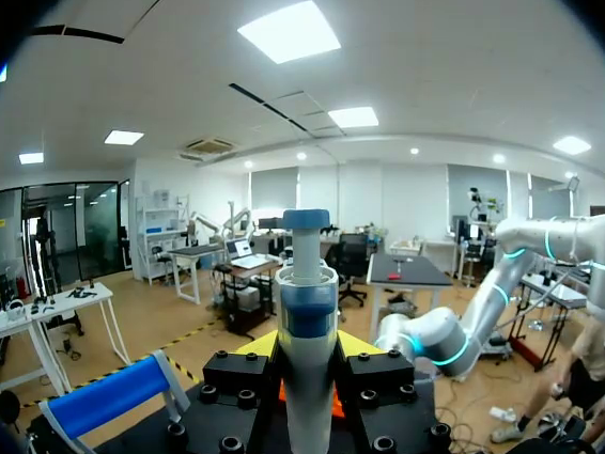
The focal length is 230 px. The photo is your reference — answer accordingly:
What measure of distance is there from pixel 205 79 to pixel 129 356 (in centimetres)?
279.5

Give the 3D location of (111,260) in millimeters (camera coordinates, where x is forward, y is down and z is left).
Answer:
(4112, 673, 4738)

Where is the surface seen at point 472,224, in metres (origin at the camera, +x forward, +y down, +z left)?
(4.041, -0.146, -3.791)

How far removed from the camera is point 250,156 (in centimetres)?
450.0

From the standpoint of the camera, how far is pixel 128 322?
209.8 cm

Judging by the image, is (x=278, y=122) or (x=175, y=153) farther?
(x=175, y=153)

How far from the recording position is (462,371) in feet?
1.091

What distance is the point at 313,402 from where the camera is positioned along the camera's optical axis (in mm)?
100

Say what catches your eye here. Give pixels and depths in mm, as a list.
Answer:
- pipette (306, 334): 96 mm

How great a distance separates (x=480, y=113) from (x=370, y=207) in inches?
130.61

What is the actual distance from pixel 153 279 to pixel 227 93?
12.635ft

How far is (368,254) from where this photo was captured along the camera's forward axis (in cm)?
352.5

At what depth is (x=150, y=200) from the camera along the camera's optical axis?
392.8 centimetres

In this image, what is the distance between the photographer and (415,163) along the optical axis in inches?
179.90

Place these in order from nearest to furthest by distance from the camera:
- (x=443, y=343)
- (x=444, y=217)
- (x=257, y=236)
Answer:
(x=443, y=343), (x=444, y=217), (x=257, y=236)

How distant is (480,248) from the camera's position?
347.9cm

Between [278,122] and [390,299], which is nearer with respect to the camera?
[390,299]

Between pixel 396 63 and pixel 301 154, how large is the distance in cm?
320.6
